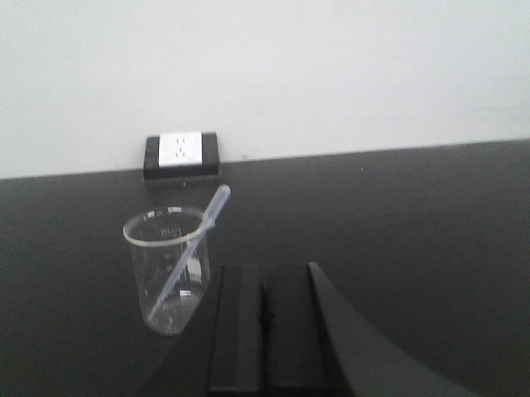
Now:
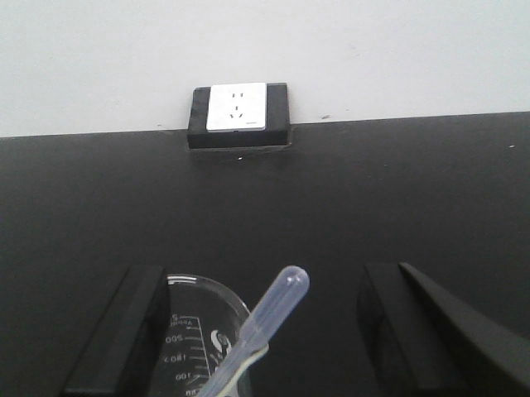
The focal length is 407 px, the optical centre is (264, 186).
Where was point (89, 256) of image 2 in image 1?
[86, 241]
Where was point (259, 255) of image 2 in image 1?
hidden
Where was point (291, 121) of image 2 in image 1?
[220, 159]
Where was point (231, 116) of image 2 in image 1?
[176, 155]
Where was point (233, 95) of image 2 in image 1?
[177, 141]
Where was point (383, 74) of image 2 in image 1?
[282, 126]
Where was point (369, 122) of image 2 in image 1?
[275, 159]
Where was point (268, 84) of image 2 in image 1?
[203, 133]
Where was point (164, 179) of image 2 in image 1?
[129, 198]
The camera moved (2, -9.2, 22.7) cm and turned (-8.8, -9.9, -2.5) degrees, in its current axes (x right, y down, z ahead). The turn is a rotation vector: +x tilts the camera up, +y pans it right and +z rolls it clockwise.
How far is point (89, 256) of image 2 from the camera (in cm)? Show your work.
In image 1: (86, 241)
Lens distortion: small
Without the rotation = (86, 241) rotated by (8.8, 9.9, 2.5) degrees = (165, 171)
Disparity in y = 171 - 256 = -85 px
Pixels from centre = 171 - 186 = -15 px
Depth = (focal length * move down - pixels from centre * move ahead) / disparity = (407 * (-9.2) - (-15) * 22.7) / (-85) = (-3744.4 - (-340.5)) / (-85) = -3403.9 / (-85) = 40.0 cm
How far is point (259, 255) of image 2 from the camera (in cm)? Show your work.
In image 1: hidden, so can't triangulate
Depth ≈ 37.5 cm
